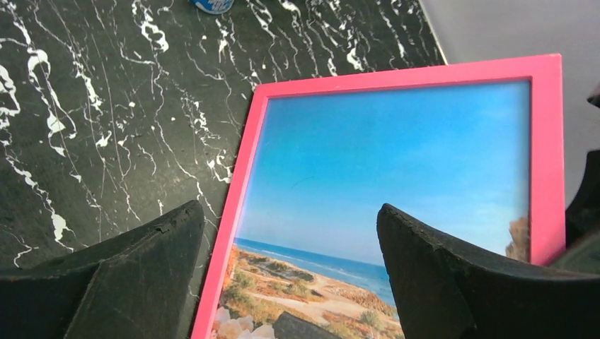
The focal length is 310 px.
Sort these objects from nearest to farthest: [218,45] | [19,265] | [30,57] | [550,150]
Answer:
1. [550,150]
2. [19,265]
3. [30,57]
4. [218,45]

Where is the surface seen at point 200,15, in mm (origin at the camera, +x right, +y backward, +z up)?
(-130, -420, 217)

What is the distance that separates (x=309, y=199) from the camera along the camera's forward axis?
34.7cm

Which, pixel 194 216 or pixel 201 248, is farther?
pixel 201 248

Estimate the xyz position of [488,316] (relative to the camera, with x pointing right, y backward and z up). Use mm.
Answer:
(42, -65, -31)

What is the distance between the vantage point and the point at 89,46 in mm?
353

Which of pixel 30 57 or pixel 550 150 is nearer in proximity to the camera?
pixel 550 150

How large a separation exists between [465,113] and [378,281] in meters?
0.180

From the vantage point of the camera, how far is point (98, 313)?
70 millimetres

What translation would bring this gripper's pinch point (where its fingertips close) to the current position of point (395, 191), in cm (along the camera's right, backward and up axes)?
(10.2, -15.2, -0.1)

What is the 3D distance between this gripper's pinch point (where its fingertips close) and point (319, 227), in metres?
0.188

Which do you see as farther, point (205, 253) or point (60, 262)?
point (205, 253)

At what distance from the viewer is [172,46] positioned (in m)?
0.396

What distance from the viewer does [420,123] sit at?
0.310 metres

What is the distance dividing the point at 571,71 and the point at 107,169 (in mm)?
744

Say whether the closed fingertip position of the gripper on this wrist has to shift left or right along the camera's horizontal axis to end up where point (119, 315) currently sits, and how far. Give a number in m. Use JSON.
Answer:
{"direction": "left", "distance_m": 0.043}

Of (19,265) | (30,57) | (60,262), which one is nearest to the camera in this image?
(60,262)

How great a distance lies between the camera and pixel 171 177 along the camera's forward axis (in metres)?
0.373

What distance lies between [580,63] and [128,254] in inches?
28.36

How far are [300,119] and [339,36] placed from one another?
0.230 m

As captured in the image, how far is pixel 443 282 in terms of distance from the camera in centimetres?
8.5

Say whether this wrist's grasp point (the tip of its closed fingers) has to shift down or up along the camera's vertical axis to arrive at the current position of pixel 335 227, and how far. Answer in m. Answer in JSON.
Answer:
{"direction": "down", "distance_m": 0.040}

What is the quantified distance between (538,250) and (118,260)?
11.00 inches

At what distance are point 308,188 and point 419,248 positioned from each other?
0.252 m

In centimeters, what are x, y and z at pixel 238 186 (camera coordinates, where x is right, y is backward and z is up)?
(-7.1, -39.2, -1.8)

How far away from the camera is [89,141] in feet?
1.116

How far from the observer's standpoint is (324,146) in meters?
0.359
